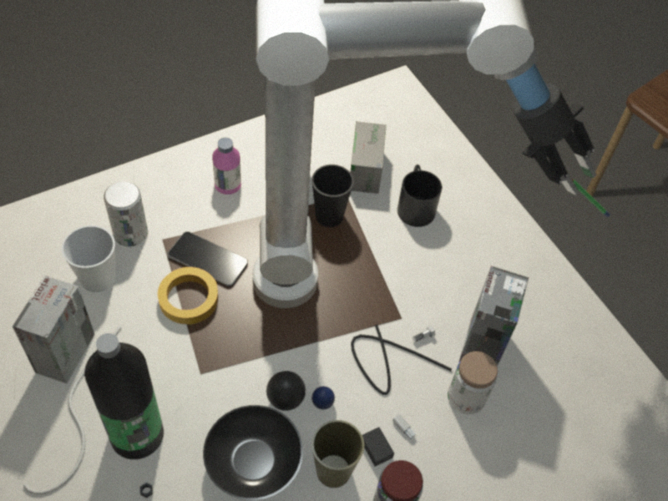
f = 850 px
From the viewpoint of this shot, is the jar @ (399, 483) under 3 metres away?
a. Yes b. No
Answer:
a.
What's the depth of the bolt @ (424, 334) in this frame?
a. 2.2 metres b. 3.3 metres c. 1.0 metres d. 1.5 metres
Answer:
d.
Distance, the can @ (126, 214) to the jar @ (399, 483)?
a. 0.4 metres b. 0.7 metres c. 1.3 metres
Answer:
b.
